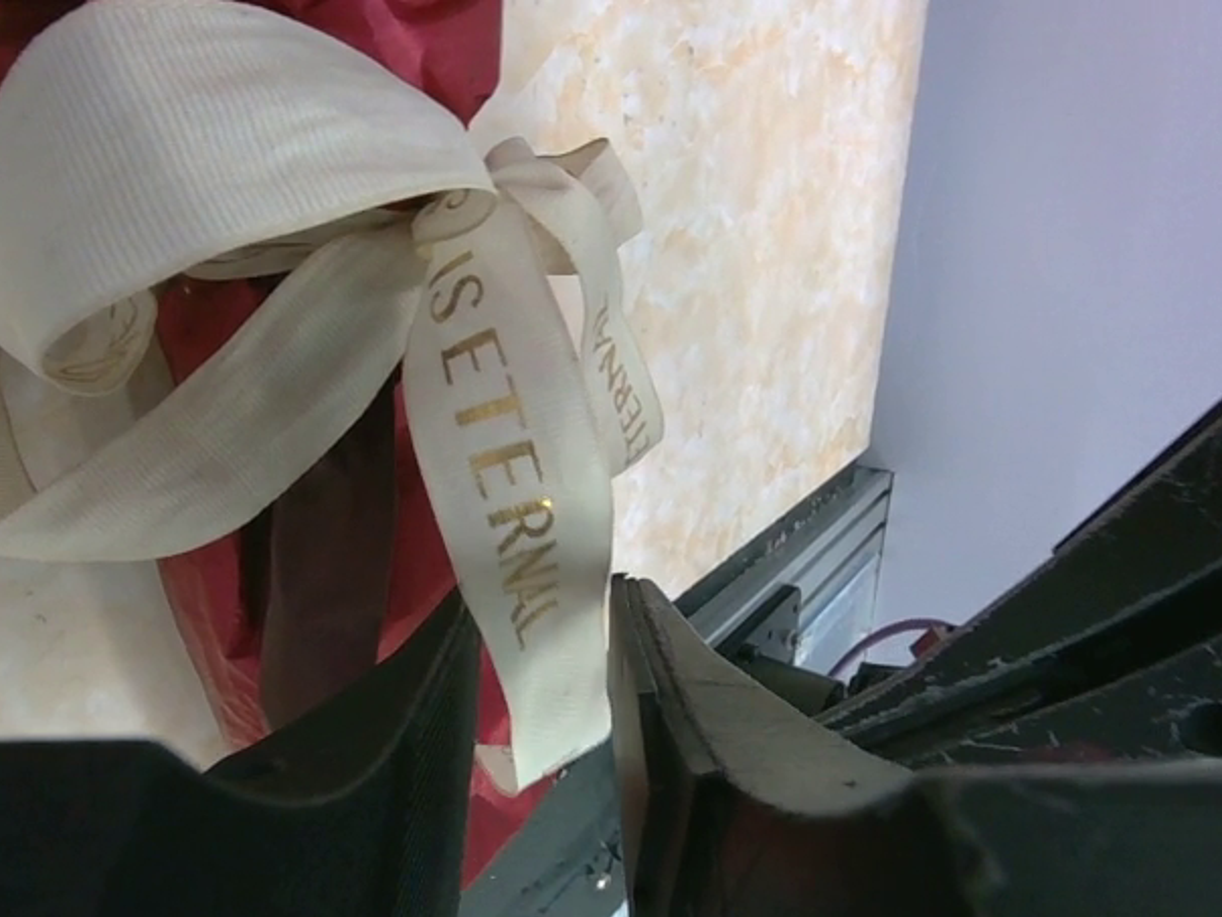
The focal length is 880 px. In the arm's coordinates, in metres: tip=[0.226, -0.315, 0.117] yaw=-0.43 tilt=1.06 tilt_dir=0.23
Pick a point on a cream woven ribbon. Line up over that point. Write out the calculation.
Cream woven ribbon: pixel (203, 146)
Where the gripper would land: (196, 491)
Gap right in the image ≈ -0.059 m
Gap up in the image ≈ 0.069 m
Image right, in the arm's axes = (cos(yaw), sin(yaw)) = (cos(-0.43), sin(-0.43)) = (0.909, -0.417)
Image up, in the arm's axes = (-sin(yaw), cos(yaw)) = (0.417, 0.909)
Move = gap right × image right + gap up × image up = -0.059 × (0.909, -0.417) + 0.069 × (0.417, 0.909) = (-0.025, 0.087) m
Goal = tip + move = (0.226, -0.315) + (-0.025, 0.087) = (0.201, -0.228) m
Length of the move = √((-0.025)² + 0.087²) = 0.091 m
Lined up before moving (within 0.02 m)? 0.091 ≥ 0.02, so no
